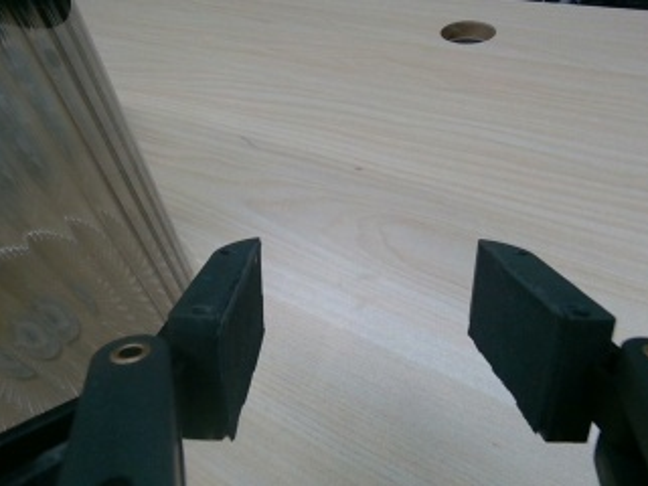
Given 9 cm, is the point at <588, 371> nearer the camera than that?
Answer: yep
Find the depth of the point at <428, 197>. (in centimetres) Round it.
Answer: 27 cm.
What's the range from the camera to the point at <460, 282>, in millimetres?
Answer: Its depth is about 221 mm.
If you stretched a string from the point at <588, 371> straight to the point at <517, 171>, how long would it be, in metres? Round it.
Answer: Looks like 0.22 m.
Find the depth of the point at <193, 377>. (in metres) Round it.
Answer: Around 0.07 m.
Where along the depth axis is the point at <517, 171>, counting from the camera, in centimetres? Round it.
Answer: The point at <517, 171> sits about 27 cm away.
